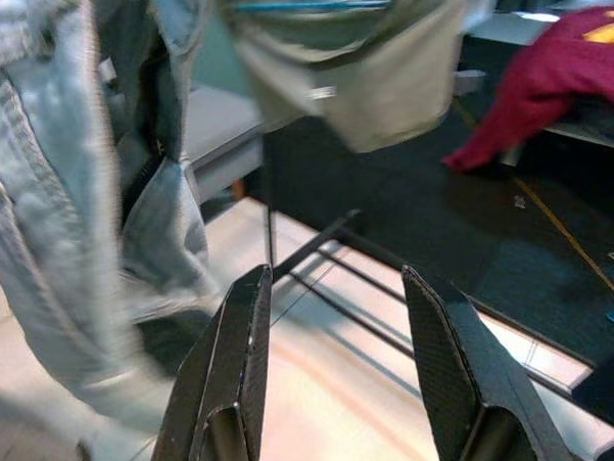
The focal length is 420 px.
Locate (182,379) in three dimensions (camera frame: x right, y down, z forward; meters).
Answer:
(-0.022, 0.027, 0.074)

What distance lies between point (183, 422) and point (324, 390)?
890 millimetres

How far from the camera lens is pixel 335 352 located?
0.962 meters

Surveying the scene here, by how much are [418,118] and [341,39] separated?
0.157 metres

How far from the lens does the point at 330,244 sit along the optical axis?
3.998 ft

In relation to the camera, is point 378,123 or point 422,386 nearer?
point 422,386

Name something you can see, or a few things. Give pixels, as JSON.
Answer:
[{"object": "jeans", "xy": [49, 185]}]

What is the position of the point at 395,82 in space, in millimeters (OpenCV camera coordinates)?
(123, -206, 570)

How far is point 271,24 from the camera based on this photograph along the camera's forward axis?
0.538 m

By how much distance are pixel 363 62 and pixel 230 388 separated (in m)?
0.551

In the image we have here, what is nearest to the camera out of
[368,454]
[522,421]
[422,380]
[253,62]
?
[522,421]

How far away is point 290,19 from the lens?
530 millimetres

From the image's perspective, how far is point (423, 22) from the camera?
0.531 meters

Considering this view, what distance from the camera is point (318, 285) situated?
3.587 ft

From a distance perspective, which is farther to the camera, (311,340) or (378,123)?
(311,340)

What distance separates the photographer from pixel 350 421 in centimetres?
85.5

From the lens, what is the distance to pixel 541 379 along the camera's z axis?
0.865 meters
